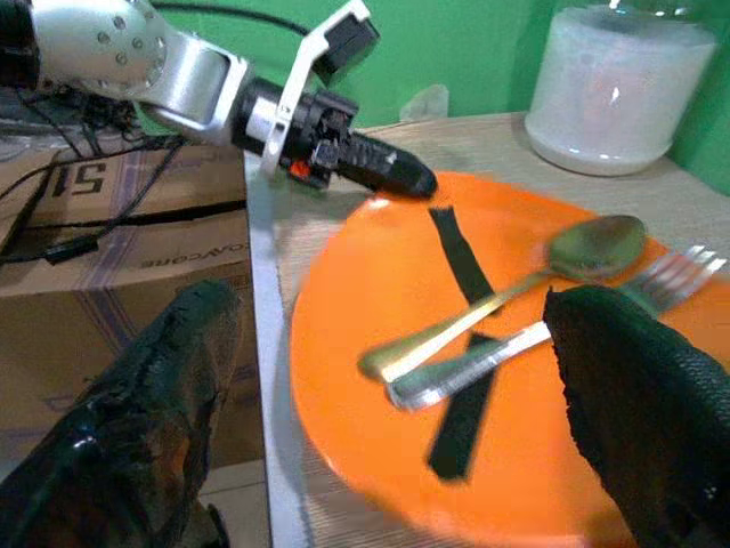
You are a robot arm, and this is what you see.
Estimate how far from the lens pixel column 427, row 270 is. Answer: It's 27.1 cm away.
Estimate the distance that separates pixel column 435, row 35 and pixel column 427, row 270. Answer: About 22.2 cm.
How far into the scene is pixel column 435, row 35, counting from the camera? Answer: Maybe 38.0 cm.
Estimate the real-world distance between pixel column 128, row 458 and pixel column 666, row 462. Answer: Roughly 7.3 cm in a straight line.
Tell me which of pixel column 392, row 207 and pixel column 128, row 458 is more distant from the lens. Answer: I'd go with pixel column 392, row 207.
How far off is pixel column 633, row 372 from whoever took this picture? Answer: It's roughly 7.1 cm from the lens.
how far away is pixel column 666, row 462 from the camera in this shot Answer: It's about 6.5 cm away.
